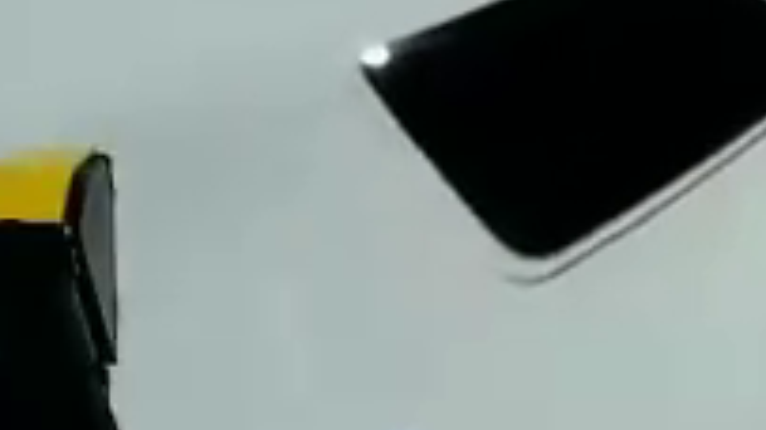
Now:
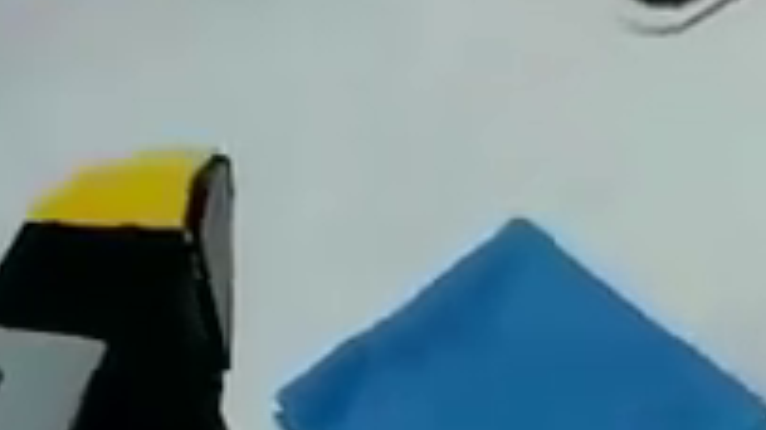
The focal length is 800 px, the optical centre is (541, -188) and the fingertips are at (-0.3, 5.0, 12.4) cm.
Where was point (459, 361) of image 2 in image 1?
out of view
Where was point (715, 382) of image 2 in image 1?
out of view
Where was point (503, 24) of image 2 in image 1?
[395, 271]
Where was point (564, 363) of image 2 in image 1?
out of view
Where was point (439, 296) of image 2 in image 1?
out of view
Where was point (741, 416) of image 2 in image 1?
out of view
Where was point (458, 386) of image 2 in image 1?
out of view
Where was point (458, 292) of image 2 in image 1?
out of view
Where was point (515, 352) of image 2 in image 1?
out of view
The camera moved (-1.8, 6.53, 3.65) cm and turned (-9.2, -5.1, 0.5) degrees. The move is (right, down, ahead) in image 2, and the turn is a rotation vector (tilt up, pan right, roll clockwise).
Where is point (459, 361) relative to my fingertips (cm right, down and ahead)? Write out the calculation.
Same point in image 1: out of view, so can't triangulate
Depth ≈ 17.1 cm
Right of the camera ≈ -2.1 cm
Down from the camera ≈ 14.2 cm
From the fingertips = (right, down, depth) − fingertips = (-2.1, 14.2, 17.1) − (-0.3, 5.0, 12.4) = (-1.8, 9.2, 4.7) cm
Between the fingers? no
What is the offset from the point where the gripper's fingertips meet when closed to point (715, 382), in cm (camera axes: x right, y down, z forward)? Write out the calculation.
Same point in image 1: out of view, so can't triangulate
Depth ≈ 16.5 cm
Right of the camera ≈ 4.5 cm
Down from the camera ≈ 14.8 cm
From the fingertips = (right, down, depth) − fingertips = (4.5, 14.8, 16.5) − (-0.3, 5.0, 12.4) = (4.8, 9.8, 4.1) cm
Between the fingers? no
